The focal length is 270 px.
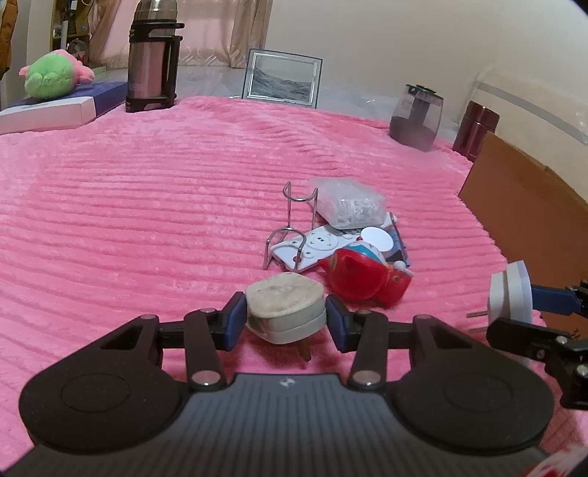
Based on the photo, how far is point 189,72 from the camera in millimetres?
1257

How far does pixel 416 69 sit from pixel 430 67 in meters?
0.097

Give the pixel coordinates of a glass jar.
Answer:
(417, 117)

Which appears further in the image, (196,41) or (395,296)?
(196,41)

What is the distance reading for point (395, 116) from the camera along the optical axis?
60.7 centimetres

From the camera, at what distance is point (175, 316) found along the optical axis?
166mm

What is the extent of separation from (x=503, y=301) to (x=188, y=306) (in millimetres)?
201

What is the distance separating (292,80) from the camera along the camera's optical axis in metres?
0.699

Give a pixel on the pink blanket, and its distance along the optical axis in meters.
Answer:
[147,202], 0.260 meters

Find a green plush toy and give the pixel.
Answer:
(55, 73)

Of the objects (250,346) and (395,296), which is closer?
(250,346)

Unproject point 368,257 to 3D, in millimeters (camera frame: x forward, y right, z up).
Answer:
(183, 56, -17)

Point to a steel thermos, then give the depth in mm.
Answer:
(153,59), 471 mm

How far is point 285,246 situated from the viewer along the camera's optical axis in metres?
0.230

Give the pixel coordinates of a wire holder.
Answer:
(289, 229)

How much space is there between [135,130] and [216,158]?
20.3 cm

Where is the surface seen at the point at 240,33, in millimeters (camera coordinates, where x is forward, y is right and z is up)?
(1503, -324, 1373)

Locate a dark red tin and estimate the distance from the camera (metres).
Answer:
(476,128), 0.609 metres

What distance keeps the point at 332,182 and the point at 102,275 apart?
0.232 meters

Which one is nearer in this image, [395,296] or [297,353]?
[297,353]

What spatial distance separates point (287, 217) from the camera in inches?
10.88

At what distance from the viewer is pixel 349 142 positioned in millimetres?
493

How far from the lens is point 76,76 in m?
0.441
